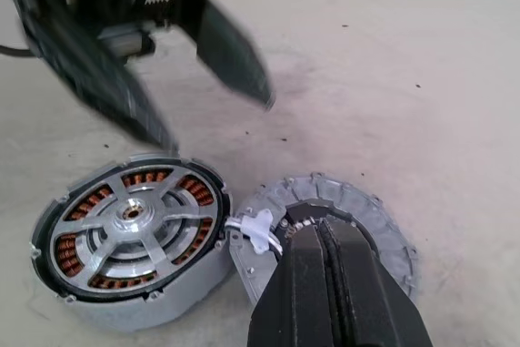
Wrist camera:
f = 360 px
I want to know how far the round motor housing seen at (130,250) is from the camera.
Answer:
15.4 cm
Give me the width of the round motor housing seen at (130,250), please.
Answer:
8.3 cm
